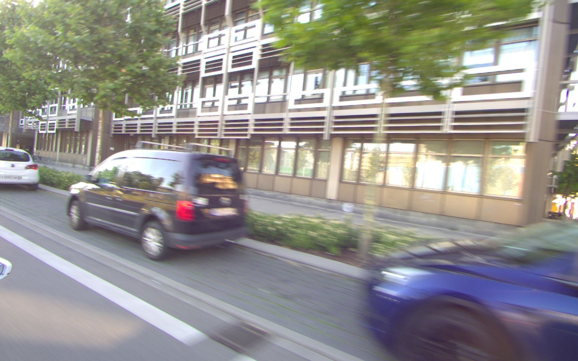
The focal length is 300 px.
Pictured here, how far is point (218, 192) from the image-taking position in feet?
16.6

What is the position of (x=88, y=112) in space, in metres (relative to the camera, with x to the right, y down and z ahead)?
(-17.76, -6.50, 26.20)

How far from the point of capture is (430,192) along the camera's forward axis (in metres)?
12.2

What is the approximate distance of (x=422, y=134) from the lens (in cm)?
1249

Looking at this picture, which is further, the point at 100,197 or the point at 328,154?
the point at 328,154

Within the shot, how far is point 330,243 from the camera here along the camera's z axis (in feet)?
19.6

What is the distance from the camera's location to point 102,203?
18.6 feet

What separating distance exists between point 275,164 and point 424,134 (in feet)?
26.4

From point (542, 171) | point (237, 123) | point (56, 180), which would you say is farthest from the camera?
point (237, 123)

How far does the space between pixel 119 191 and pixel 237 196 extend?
83.6 inches

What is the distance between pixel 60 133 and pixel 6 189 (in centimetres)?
2318

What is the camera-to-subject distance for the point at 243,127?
18.6m

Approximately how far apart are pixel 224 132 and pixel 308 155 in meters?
5.61

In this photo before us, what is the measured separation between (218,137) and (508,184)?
14679mm

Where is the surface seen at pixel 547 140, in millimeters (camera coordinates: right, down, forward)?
(9010, -1611, 10419)

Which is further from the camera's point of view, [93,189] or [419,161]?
[419,161]

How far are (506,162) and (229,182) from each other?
1064cm

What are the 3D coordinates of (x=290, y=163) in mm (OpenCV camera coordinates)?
(28, -1351, 16798)

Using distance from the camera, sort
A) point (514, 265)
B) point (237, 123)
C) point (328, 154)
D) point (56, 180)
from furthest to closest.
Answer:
1. point (237, 123)
2. point (328, 154)
3. point (56, 180)
4. point (514, 265)

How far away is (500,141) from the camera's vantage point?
11182mm

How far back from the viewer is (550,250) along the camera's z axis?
3.20 metres

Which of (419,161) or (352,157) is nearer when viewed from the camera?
(419,161)

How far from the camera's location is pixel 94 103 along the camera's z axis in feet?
36.7
